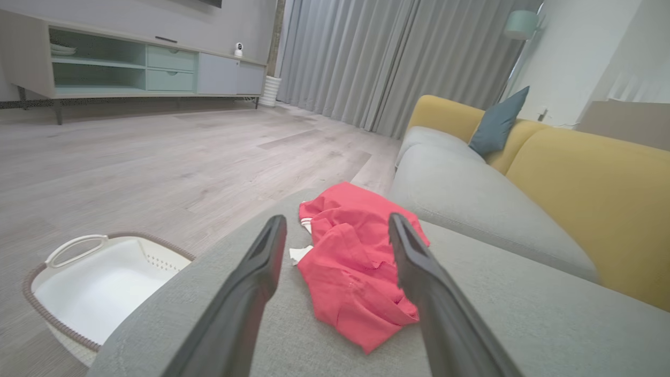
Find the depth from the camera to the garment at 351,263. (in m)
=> approx. 0.30 m
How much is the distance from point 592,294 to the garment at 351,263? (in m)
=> approx. 0.45 m
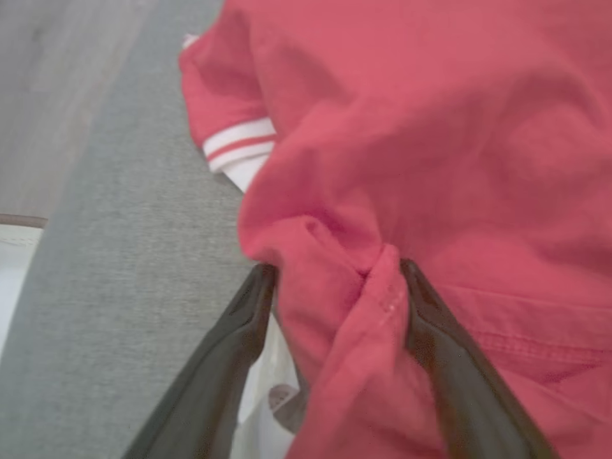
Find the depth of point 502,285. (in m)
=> approx. 0.09 m
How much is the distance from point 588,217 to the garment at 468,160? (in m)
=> approx. 0.04 m
